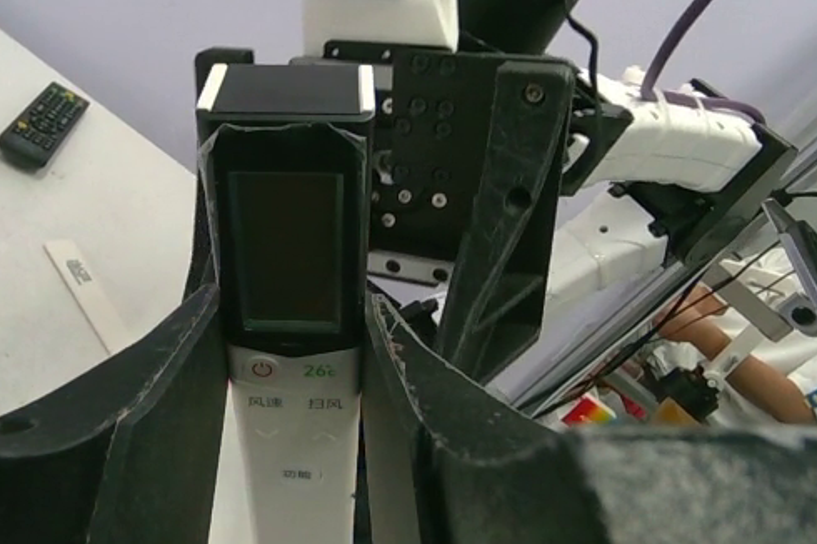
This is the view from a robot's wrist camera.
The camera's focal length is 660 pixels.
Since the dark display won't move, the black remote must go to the right in the image to meet it.
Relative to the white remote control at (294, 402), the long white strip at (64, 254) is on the left in the image.
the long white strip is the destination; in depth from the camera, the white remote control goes farther
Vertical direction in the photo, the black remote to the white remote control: down.
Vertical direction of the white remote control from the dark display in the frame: down
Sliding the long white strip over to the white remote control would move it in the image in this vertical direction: down.
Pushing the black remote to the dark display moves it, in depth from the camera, closer
